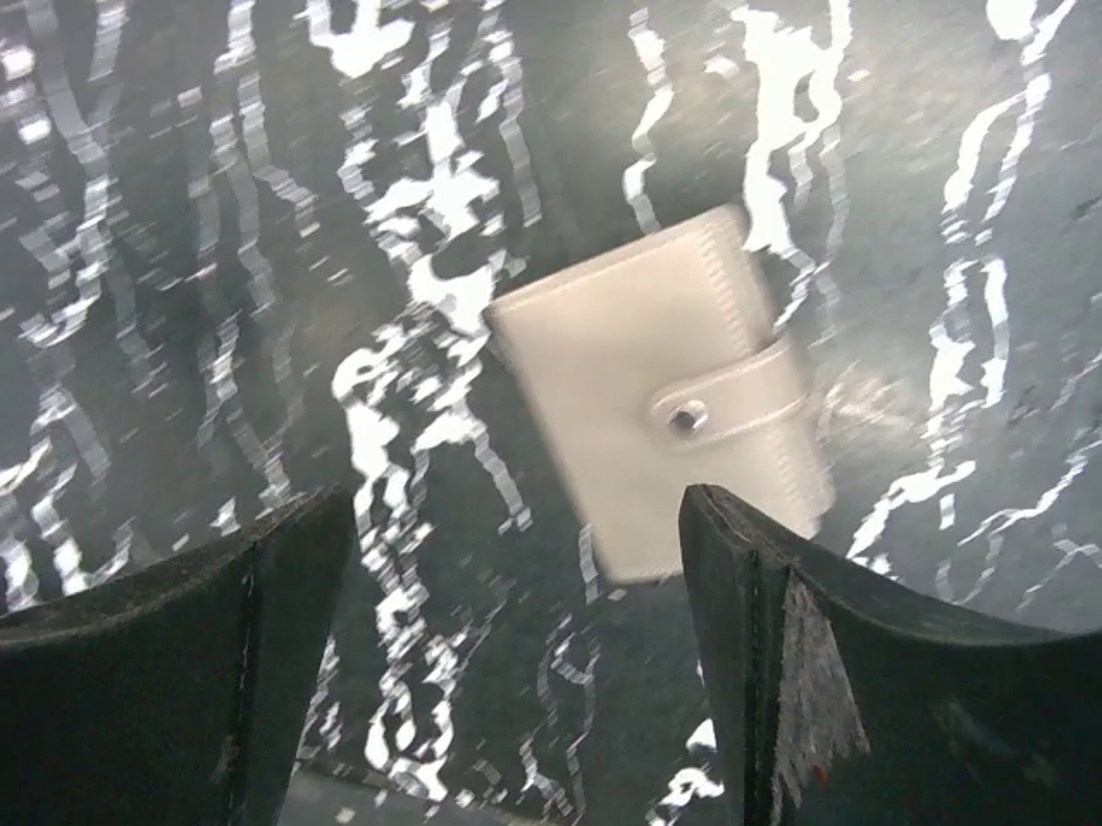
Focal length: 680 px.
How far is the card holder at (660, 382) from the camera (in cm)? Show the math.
Actual size ≈ 8.3 cm
Edge pixels: (554, 457), (796, 357)
Size in pixels = √((796 − 554)² + (457 − 357)²) = 262 px
Depth = focal length × actual size / size in pixels = 680 × 8.3 / 262 = 21.5 cm
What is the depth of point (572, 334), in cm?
20.8
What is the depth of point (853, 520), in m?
0.226
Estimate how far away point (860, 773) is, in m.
0.070
